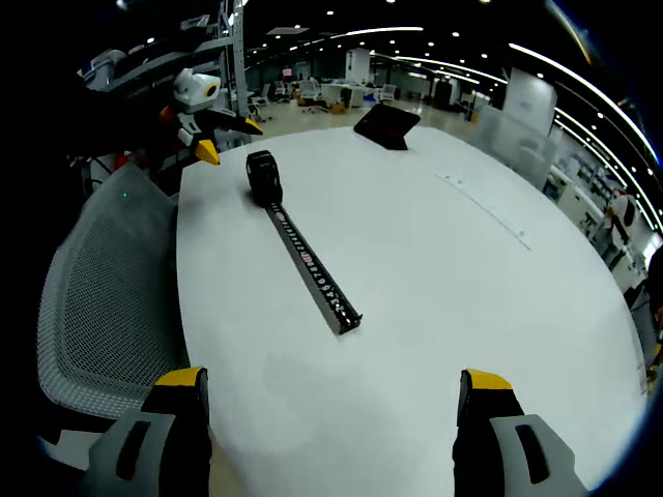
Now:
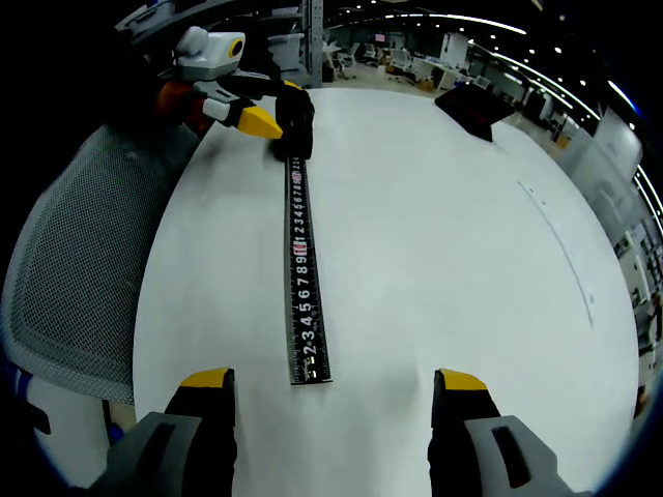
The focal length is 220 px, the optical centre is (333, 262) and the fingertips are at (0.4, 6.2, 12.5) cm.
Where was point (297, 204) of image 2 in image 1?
[291, 233]
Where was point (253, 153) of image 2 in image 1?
[232, 198]
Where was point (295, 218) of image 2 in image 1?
[295, 242]
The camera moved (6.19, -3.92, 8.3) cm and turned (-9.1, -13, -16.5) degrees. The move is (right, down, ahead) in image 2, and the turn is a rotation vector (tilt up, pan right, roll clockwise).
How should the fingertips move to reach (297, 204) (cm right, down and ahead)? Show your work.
Same point in image 1: (291, 233)
Lens distortion: small
Without the rotation = (291, 233) rotated by (9.1, 13, 16.5) degrees = (356, 193)
Shift in x = 356 - 297 = 59 px
Pixels from centre = 356 - 333 = 23 px
Depth = (focal length · move right - pixels from centre · move ahead) / shift = (220 · 6.19 - 23 · 8.3) / 59 = (1361.8 - 190.9) / 59 = 1170.9 / 59 = 19.8 cm
Right of the camera ≈ -3.3 cm
Down from the camera ≈ -5.4 cm
From the fingertips = (right, down, depth) - fingertips = (-3.3, -5.4, 19.8) - (0.4, 6.2, 12.5) = (-3.7, -11.6, 7.3) cm
Between the fingers? no
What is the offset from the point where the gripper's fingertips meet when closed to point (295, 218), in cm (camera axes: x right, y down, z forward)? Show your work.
Same point in image 1: (295, 242)
Lens distortion: small
Without the rotation = (295, 242) rotated by (9.1, 13, 16.5) degrees = (357, 204)
Shift in x = 357 - 295 = 62 px
Pixels from centre = 357 - 333 = 24 px
Depth = (focal length · move right - pixels from centre · move ahead) / shift = (220 · 6.19 - 24 · 8.3) / 62 = (1361.8 - 199.2) / 62 = 1162.6 / 62 = 18.8 cm
Right of the camera = (x - centre x) · depth / focal length = (295 - 333) · 18.8 / 220 = -3.2 cm
Down from the camera = (y - centre y) · depth / focal length = (218 - 262) · 18.8 / 220 = -3.8 cm
From the fingertips = (right, down, depth) - fingertips = (-3.2, -3.8, 18.8) - (0.4, 6.2, 12.5) = (-3.6, -10.0, 6.3) cm
Between the fingers? no
